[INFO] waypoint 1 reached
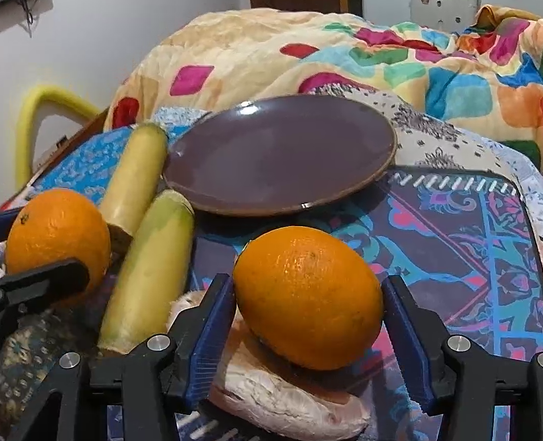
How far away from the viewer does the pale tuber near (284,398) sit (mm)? 98
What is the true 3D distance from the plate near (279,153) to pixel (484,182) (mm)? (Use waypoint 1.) 173
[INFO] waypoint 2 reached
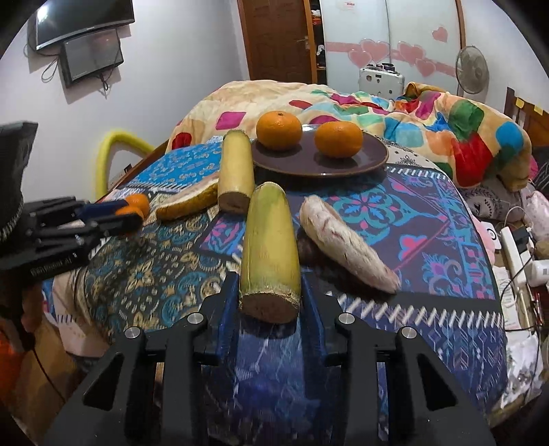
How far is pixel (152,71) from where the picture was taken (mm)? 1056
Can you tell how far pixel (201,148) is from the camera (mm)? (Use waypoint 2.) 362
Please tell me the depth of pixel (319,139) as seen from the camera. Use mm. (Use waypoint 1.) 274
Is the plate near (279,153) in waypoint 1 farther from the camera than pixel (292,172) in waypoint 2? Yes
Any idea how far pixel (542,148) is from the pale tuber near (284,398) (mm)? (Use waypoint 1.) 500
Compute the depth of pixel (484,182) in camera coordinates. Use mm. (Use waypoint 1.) 201
